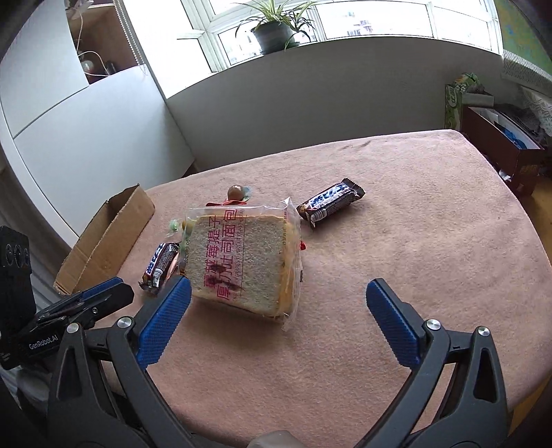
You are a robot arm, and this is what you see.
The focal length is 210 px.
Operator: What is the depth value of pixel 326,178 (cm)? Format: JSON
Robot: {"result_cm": 28.0}
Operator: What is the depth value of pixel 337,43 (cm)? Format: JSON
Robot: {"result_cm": 50.2}
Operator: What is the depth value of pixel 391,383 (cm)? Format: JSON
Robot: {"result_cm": 9.7}
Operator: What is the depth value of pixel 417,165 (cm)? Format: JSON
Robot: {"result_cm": 24.0}
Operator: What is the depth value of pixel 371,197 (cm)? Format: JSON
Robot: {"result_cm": 23.0}
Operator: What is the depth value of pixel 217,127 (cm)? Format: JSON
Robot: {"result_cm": 77.9}
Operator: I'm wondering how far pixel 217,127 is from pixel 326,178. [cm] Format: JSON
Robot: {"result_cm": 66.2}
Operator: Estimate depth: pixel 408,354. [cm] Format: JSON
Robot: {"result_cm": 5.6}
